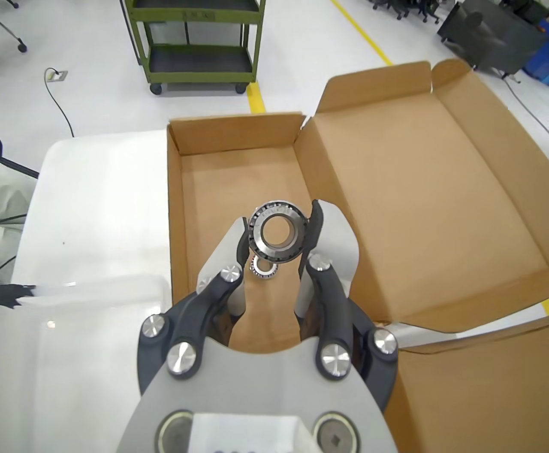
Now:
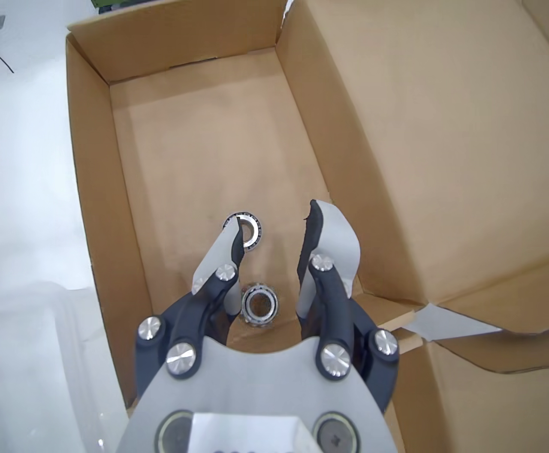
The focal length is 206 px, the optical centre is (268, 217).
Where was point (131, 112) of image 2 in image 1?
[194, 175]
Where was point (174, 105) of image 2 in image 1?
[223, 174]
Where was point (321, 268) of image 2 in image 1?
[319, 268]
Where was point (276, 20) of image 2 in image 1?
[295, 129]
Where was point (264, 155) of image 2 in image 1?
hidden
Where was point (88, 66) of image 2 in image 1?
[172, 143]
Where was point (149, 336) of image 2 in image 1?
on the gripper
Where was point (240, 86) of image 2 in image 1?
[268, 167]
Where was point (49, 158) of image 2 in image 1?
[128, 198]
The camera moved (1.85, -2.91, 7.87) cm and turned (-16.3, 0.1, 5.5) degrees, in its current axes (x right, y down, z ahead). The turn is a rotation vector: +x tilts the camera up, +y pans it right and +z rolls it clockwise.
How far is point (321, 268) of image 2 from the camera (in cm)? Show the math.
In image 1: (319, 268)
Lens distortion: small
Corrected for the turn = (319, 268) rotated by (16.3, -0.1, -5.5) degrees = (319, 204)
Parallax in y = 204 - 268 = -64 px
Pixels from centre = 204 - 217 = -13 px
Depth = (focal length * move down - pixels from centre * move ahead) / parallax = (206 * (-2.91) - (-13) * 7.87) / (-64) = (-599.46 - (-102.31)) / (-64) = -497.15 / (-64) = 7.8 cm
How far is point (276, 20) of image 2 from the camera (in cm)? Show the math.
In image 1: (295, 129)
Lens distortion: too large to triangulate
Depth ≈ 20.6 cm
